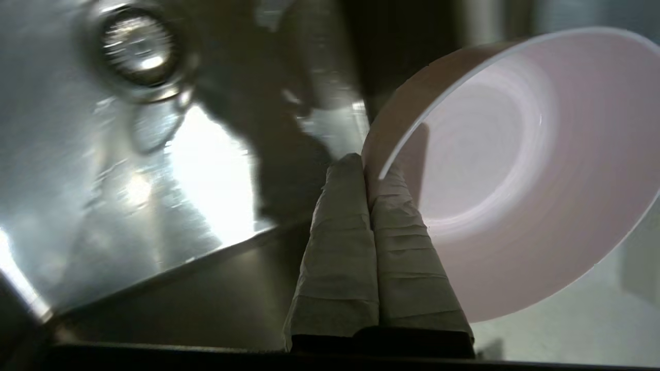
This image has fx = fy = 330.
What's the spatial distance between the surface at (66, 316) and the surface at (135, 327), in centimetres? Round it. -> 8 cm
What's the range from the camera to the surface at (263, 257), in centimetres? Round it. -> 46 cm
What's the camera depth reading for the surface at (49, 320), in centimetres? Round it. -> 41 cm
dist the surface at (180, 268) to the surface at (66, 321), in centimetres? Round it. -> 15 cm
Depth to the surface at (66, 316), please. [centimetres] Round it. -> 41 cm
i need the depth for the surface at (180, 268)
[centimetres] Round it. -> 44 cm
distance from camera to the surface at (66, 321), in centimetres? Round it. -> 41 cm
Along the viewing direction, how far away is the surface at (135, 327), in centimetres? Round it. -> 43 cm
